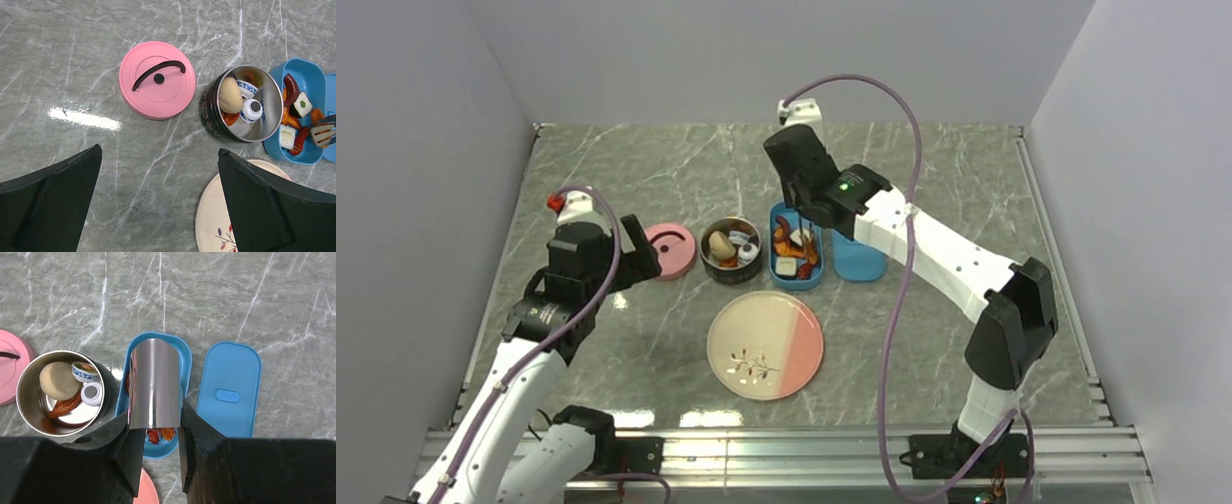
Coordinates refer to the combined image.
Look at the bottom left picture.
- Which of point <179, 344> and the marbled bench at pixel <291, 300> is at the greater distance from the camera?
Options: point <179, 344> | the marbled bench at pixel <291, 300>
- the marbled bench at pixel <291, 300>
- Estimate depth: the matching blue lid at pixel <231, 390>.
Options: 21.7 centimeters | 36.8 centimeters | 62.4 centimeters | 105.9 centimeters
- 36.8 centimeters
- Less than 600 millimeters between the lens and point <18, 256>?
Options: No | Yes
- Yes
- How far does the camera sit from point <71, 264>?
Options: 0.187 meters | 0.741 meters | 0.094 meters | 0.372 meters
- 0.372 meters
